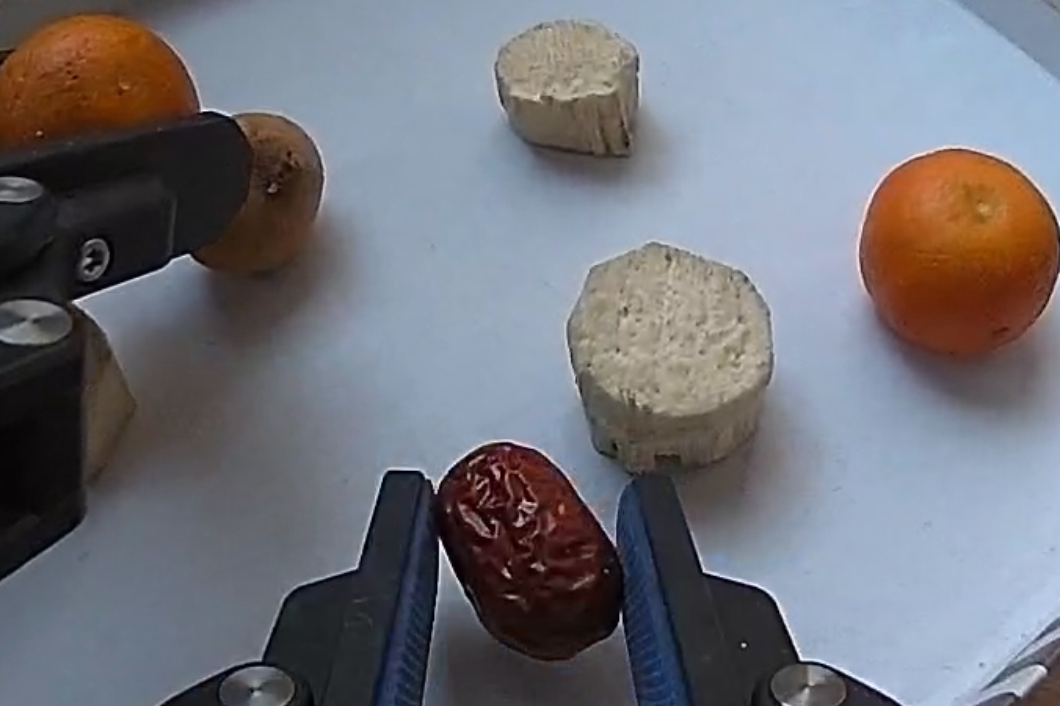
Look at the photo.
(1) Measure the width of the dark red fruit at [540, 567] from the image. I need it in cm.
Solution: 1.8 cm
(2) How long would the dark red fruit at [540, 567] be if I held it up to a ruler (cm)?
Solution: 2.7 cm
(3) Depth estimate for the tan round fruit at [268, 232], please. I need it in cm.
Solution: 15.6 cm
(4) what is distance between the tan round fruit at [268, 232] and the dark red fruit at [540, 567]
I need it in cm.
Solution: 7.6 cm
